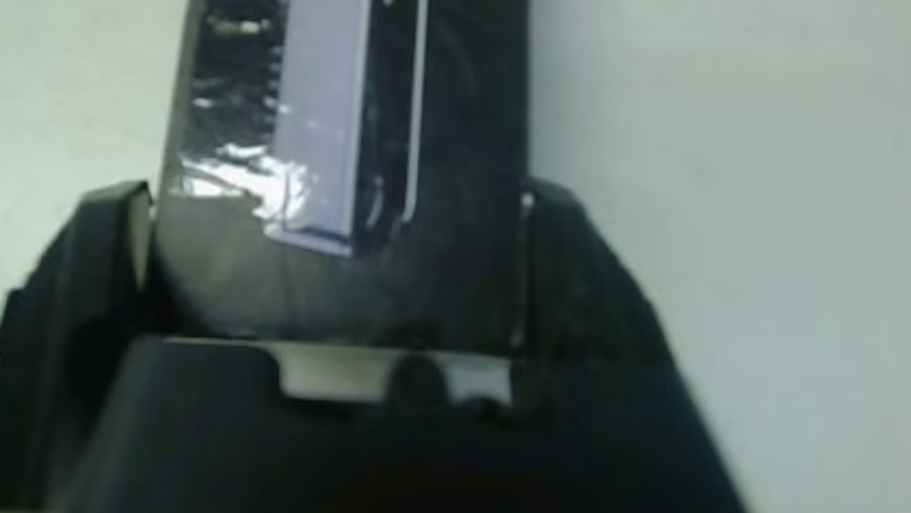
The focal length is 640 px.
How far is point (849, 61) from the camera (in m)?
0.17
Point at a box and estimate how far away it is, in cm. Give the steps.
Position in the image: (349, 156)
Endpoints: (186, 25), (527, 45)
Apparent span = √((527 − 186)² + (45 − 25)²) = 342 px
Real span ≈ 5.7 cm
Depth = focal length × real span / apparent span = 640 × 5.7 / 342 = 10.7 cm
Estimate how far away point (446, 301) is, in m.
0.09
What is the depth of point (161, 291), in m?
0.10
